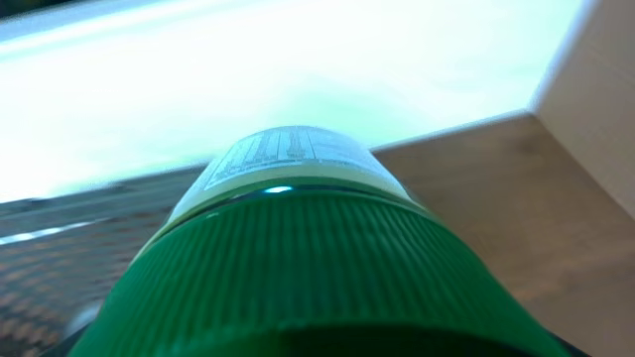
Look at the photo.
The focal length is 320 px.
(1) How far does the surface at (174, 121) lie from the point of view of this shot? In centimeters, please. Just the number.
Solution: 52.4
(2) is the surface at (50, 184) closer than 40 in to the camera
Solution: Yes
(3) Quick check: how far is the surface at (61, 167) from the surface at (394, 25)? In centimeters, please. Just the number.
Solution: 59.6
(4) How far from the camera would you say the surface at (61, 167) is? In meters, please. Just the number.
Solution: 0.546
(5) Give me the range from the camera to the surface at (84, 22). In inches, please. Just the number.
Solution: 15.2
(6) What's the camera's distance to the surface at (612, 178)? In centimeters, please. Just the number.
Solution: 55.6
